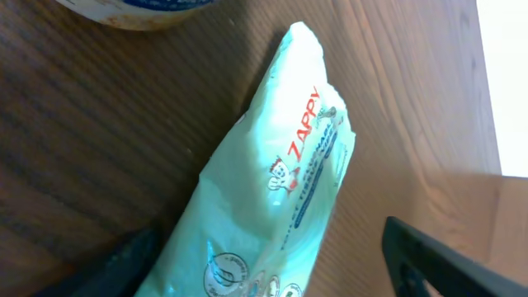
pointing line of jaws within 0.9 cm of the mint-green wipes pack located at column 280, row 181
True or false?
False.
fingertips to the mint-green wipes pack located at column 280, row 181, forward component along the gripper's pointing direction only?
Roughly 1.4 cm.
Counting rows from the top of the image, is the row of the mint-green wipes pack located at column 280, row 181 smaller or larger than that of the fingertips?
Smaller.
